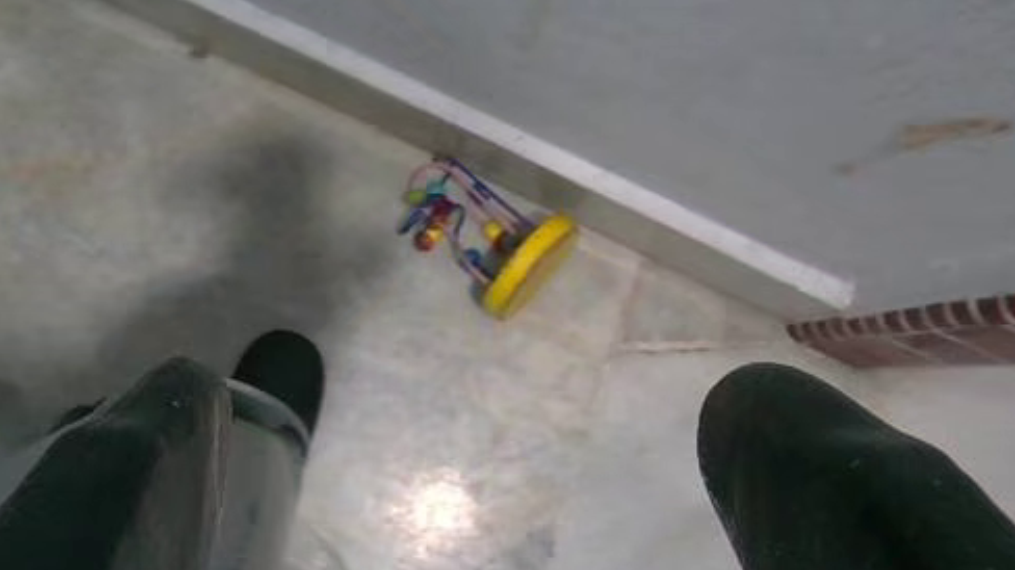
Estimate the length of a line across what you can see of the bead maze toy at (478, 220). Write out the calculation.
True span ~ 12.7 cm
Opposite edges: (419, 168), (546, 280)
Span in pixels = sqrt((546 - 419)**2 + (280 - 168)**2) = 169 px
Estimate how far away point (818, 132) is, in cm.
38.5
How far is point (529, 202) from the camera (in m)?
0.617
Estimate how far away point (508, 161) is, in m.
0.561
